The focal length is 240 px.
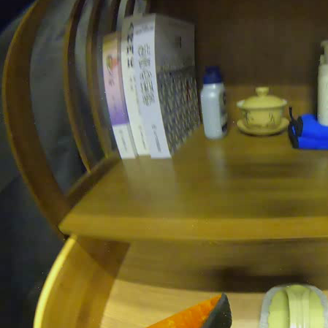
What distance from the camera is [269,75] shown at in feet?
1.335

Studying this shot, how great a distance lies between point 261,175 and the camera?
257 mm

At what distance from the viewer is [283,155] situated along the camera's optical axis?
0.941 feet

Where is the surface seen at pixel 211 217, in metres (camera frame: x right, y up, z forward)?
(0.042, -0.056, 0.211)

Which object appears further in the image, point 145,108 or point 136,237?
point 145,108

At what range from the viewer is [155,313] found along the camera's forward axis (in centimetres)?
24.3

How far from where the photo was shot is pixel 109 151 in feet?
1.267

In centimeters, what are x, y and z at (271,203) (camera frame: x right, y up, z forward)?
(10.0, -4.3, 20.4)

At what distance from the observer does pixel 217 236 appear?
18.7 cm

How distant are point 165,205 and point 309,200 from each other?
0.483ft

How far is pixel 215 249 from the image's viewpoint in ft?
0.986

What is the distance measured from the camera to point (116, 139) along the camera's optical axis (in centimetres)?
39.4

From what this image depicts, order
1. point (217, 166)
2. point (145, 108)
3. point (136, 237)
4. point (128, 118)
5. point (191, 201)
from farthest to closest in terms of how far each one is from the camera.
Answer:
point (128, 118) → point (145, 108) → point (217, 166) → point (191, 201) → point (136, 237)

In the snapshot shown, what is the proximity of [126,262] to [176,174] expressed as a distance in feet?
0.552

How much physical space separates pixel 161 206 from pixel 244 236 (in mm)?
100

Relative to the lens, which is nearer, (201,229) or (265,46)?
(201,229)

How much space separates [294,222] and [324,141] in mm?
180

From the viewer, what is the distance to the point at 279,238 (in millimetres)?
162

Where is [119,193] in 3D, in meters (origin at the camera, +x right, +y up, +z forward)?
(-0.059, -0.039, 0.304)

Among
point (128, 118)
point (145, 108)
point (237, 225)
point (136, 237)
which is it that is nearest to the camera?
point (237, 225)

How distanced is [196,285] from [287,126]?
1.048 feet

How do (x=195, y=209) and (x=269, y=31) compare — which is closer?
(x=195, y=209)

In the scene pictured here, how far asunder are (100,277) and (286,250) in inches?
10.17
